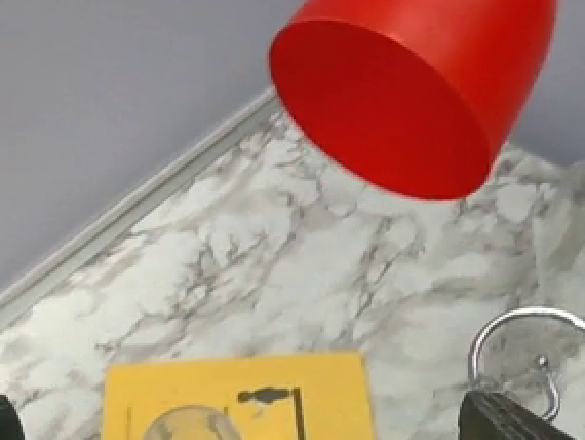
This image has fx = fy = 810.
The distance between the lens and pixel (555, 410) is 65.6 cm.
The estimated depth of pixel (247, 105) from the camera is 91.6 cm.
The range from the camera to pixel (50, 208) is 75.0 cm.
A straight line from pixel (551, 385) to pixel (274, 161) would be 36.2 cm long.
Seen from the camera, pixel (5, 110) lies at a depth of 65.8 cm.
Pixel (54, 231) lies at roughly 76.8 cm from the camera.
Along the camera's viewing axis, pixel (551, 385) is 67.1 cm out.
Measured from the camera, pixel (274, 161) is 85.7 cm away.
